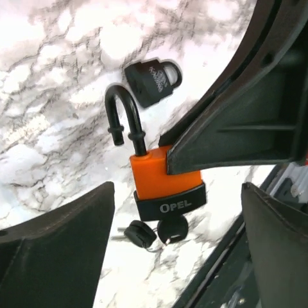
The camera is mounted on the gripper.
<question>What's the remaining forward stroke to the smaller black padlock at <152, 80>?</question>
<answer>The smaller black padlock at <152, 80> lies ahead of the gripper tips, along the gripper axis, by 19.8 cm.</answer>
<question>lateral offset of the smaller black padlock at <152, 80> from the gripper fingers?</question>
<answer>The sideways correction needed to align the end effector with the smaller black padlock at <152, 80> is 4.0 cm to the left.</answer>
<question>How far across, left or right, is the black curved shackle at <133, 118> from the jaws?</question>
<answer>Measured left/right from the fingertips, the black curved shackle at <133, 118> sits 2.5 cm to the left.</answer>
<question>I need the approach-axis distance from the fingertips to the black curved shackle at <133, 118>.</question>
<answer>The approach-axis offset between the TCP and the black curved shackle at <133, 118> is 2.6 cm.</answer>
